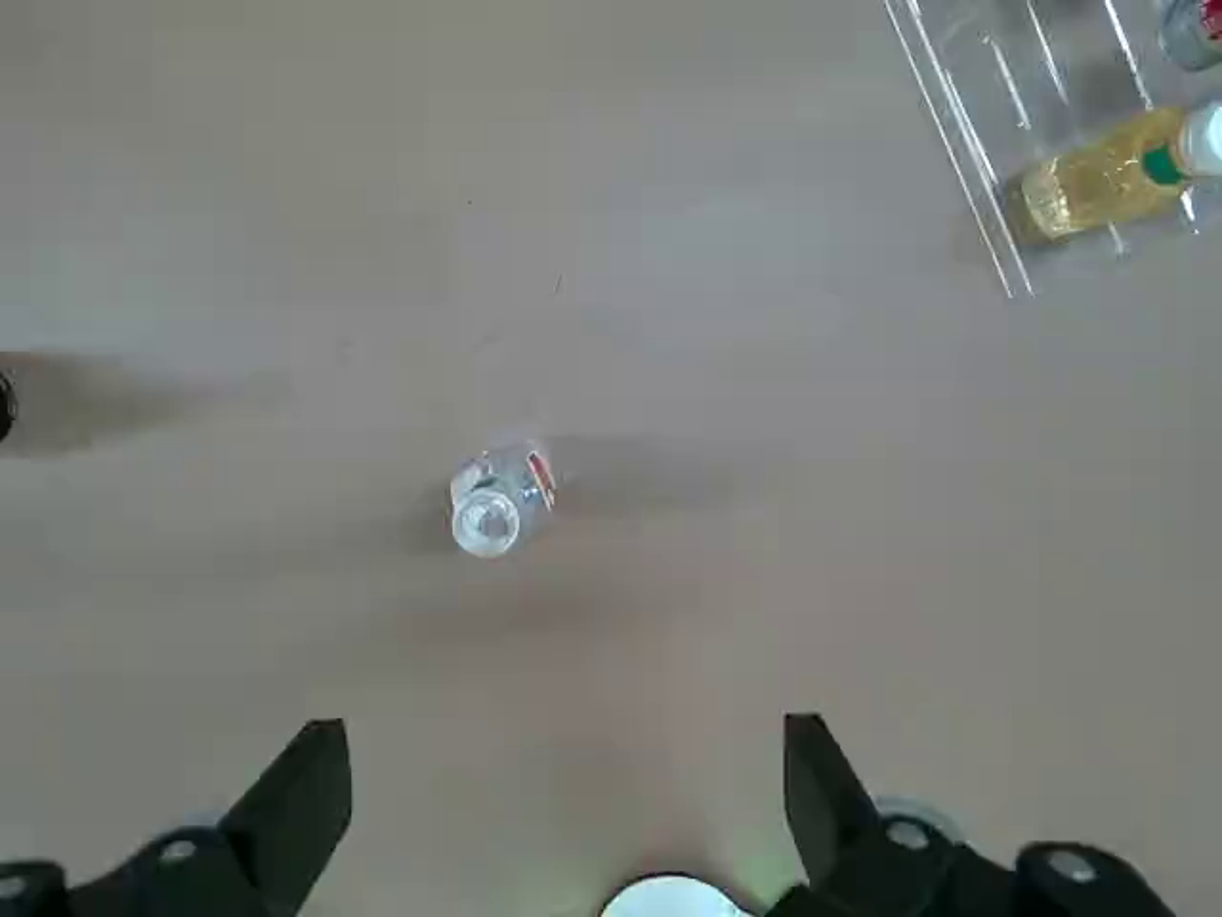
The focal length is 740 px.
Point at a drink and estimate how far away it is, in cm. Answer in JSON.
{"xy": [1135, 172], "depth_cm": 49.5}
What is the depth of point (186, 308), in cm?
63.3
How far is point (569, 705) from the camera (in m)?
0.68
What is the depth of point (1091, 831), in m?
0.68
